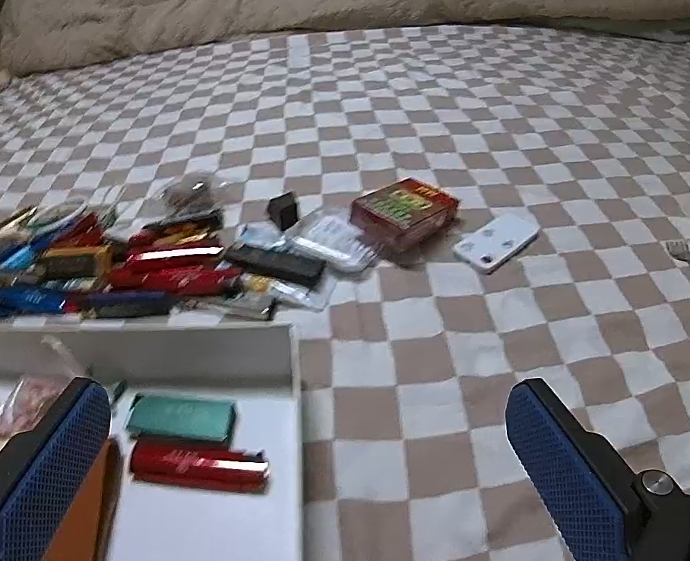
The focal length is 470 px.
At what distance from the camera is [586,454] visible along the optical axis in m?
0.079

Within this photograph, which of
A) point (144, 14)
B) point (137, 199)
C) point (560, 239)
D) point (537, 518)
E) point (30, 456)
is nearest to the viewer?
point (30, 456)

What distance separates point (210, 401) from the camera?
27.1cm

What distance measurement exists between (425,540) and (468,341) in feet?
0.461

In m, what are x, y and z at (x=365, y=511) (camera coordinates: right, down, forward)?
(0.013, 0.122, 0.227)

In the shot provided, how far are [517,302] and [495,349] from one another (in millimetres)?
51

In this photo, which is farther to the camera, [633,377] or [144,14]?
[144,14]

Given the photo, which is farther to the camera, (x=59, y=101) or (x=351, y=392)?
(x=59, y=101)

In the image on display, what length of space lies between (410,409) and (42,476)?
229 mm

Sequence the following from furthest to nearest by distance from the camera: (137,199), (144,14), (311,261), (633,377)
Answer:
(144,14) → (137,199) → (311,261) → (633,377)

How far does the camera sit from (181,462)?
0.238 meters

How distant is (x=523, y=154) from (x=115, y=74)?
2.602 ft

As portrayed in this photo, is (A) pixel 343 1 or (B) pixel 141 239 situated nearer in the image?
(B) pixel 141 239

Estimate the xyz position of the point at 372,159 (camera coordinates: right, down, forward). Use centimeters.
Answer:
(3.1, -13.2, 50.1)

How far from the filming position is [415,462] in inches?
9.73

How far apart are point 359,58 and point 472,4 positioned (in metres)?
0.322

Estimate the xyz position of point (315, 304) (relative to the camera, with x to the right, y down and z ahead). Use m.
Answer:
(-0.021, 0.018, 0.343)

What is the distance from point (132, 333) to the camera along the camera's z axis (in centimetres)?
26.8

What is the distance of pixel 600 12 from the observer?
81.2 cm

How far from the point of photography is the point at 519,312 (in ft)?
1.072

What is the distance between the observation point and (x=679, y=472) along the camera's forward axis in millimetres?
214

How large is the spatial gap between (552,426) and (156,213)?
44.4 centimetres

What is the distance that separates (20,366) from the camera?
0.921ft
